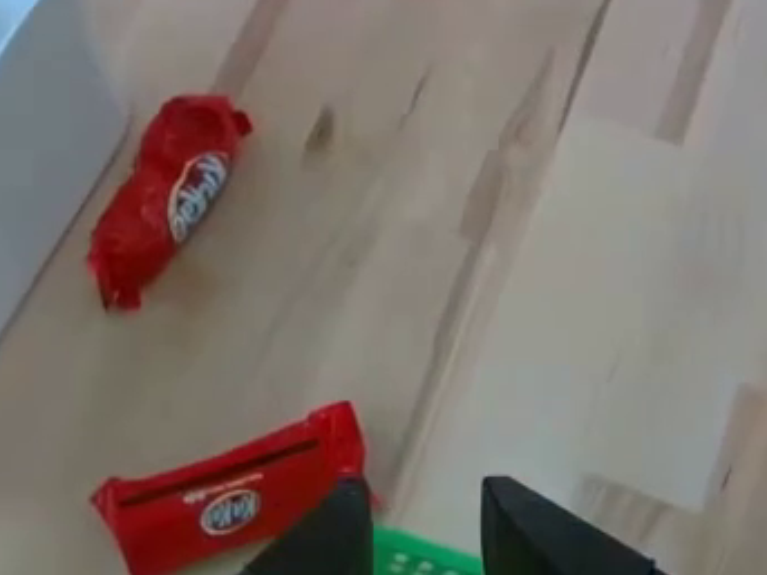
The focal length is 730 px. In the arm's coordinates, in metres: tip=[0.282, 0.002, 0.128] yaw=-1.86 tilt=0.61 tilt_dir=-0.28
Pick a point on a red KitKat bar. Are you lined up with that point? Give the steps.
Red KitKat bar: pixel (184, 515)
Where the gripper would land if it went straight down: (403, 536)
Error right in the picture ≈ -0.066 m
Error up in the picture ≈ 0.008 m
Picture right, in the arm's axes = (cos(yaw), sin(yaw)) = (cos(-1.86), sin(-1.86)) = (-0.285, -0.958)
Picture up, in the arm's axes = (-sin(yaw), cos(yaw)) = (0.958, -0.285)
Move = error right × picture right + error up × picture up = -0.066 × (-0.285, -0.958) + 0.008 × (0.958, -0.285) = (0.026, 0.061) m
Goal = tip + move = (0.282, 0.002) + (0.026, 0.061) = (0.308, 0.063) m
Length of the move = √(0.026² + 0.061²) = 0.066 m
Lined up (within 0.02 m)? 0.066 ≥ 0.02, so no
